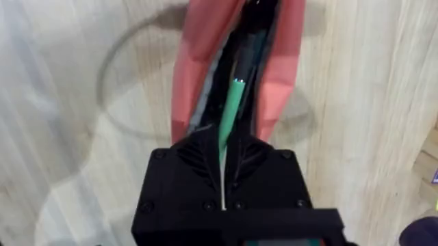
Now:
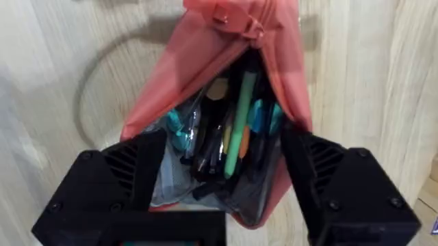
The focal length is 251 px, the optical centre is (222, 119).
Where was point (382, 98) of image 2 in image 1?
[391, 41]
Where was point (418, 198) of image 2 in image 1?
[421, 149]
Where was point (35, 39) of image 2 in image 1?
out of view
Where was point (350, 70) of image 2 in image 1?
[361, 11]
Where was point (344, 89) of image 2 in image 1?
[354, 31]
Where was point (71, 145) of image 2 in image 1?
[87, 80]
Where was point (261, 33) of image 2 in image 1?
out of view
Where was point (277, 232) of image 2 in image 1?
hidden
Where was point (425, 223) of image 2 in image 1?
[426, 172]
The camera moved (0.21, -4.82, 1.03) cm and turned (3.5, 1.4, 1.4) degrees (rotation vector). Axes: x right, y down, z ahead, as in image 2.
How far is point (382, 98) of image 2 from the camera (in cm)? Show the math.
Match in image 1: (391, 41)
Lens distortion: small
Corrected for the turn = (391, 41) rotated by (-3.5, -1.4, -1.4) degrees = (378, 55)
Shift in y = 55 - 98 = -43 px
Pixels from centre = 55 - 119 = -64 px
Depth = (focal length * move down - pixels from centre * move ahead) / shift = (251 * (-4.82) - (-64) * 1.03) / (-43) = (-1209.82 - (-65.92)) / (-43) = -1143.9 / (-43) = 26.6 cm
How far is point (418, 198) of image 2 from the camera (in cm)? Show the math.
Match in image 1: (421, 149)
Lens distortion: small
Corrected for the turn = (421, 149) rotated by (-3.5, -1.4, -1.4) degrees = (414, 159)
Shift in y = 159 - 198 = -39 px
Pixels from centre = 159 - 119 = 40 px
Depth = (focal length * move down - pixels from centre * move ahead) / shift = (251 * (-4.82) - 40 * 1.03) / (-39) = (-1209.82 - 41.2) / (-39) = -1251.02 / (-39) = 32.1 cm
